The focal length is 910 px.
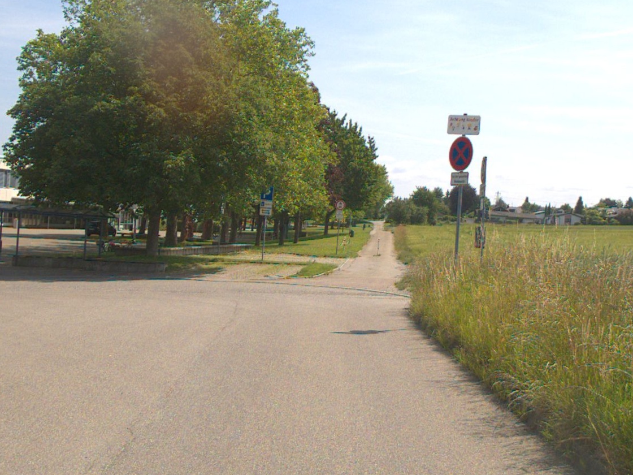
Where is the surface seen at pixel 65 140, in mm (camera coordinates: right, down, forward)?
(-9972, -3663, 36585)

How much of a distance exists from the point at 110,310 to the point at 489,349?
1189 cm

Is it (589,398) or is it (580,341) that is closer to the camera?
(589,398)

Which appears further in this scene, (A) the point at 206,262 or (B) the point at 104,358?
(A) the point at 206,262

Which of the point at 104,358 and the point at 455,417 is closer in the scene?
the point at 455,417

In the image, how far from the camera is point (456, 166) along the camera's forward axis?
16439 mm

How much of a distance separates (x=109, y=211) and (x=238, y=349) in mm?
25828

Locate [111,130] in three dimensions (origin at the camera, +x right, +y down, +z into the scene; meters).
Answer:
(-8.29, -4.13, 37.12)

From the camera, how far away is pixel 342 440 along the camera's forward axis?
696cm

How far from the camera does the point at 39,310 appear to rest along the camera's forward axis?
20.3 metres

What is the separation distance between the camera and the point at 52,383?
977 cm

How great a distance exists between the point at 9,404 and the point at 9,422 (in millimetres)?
833

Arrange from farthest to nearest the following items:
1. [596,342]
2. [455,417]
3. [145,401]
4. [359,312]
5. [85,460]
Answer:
[359,312]
[145,401]
[455,417]
[596,342]
[85,460]

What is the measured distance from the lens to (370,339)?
1411 cm

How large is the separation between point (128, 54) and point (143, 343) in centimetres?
2537

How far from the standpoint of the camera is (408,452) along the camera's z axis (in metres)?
6.70

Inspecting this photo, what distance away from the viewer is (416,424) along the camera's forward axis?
7557 millimetres

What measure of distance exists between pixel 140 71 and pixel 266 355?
88.6 feet

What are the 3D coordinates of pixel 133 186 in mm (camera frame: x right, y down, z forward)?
(-7309, -1953, 36758)

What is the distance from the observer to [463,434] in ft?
23.8

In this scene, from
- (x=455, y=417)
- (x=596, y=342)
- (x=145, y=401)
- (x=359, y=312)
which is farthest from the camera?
(x=359, y=312)

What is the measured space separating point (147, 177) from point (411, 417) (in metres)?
29.4

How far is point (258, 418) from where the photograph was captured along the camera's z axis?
7958 mm
